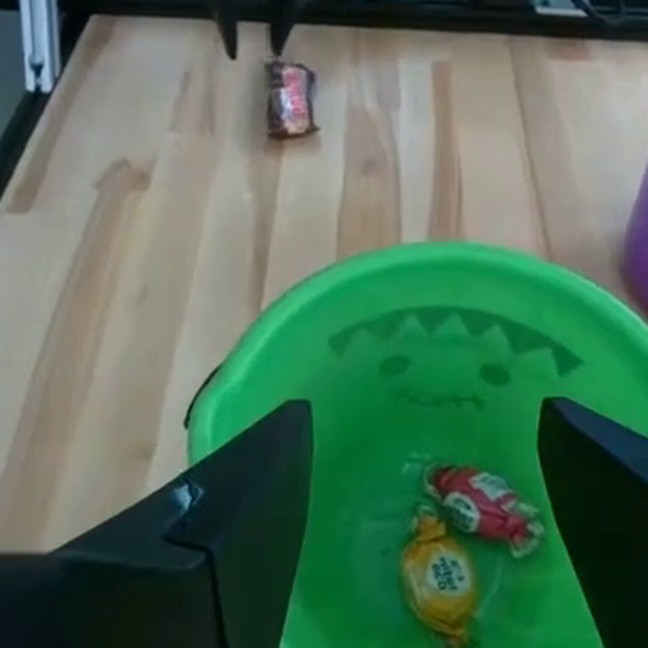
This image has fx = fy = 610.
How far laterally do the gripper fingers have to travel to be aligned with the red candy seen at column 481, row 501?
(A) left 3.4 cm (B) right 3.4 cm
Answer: B
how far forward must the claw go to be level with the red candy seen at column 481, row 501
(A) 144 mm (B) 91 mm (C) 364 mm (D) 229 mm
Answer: A
